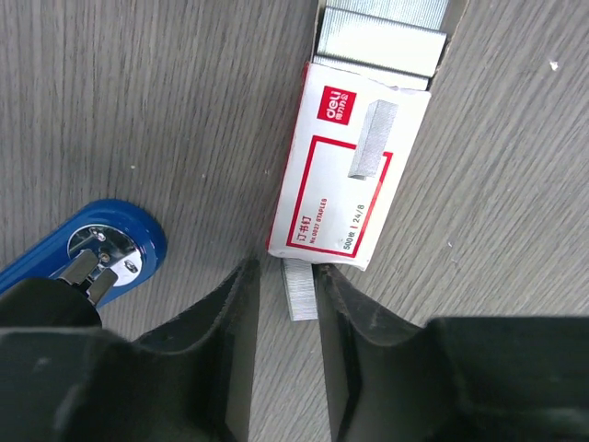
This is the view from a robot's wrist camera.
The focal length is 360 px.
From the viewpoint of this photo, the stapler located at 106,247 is 13.6 cm away.
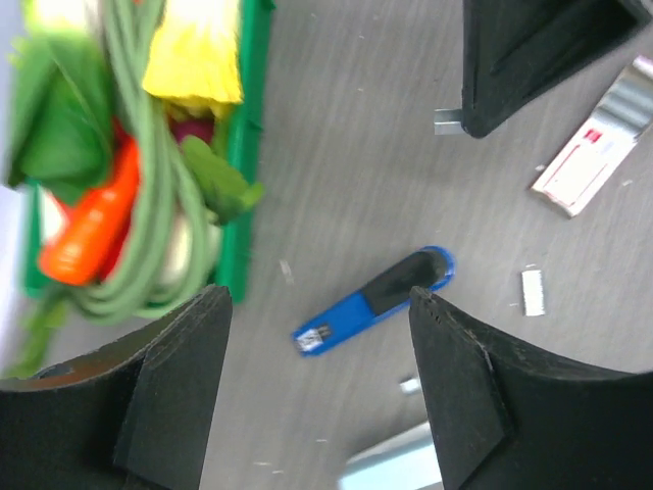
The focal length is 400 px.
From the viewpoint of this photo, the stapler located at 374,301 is 30.2 cm away.
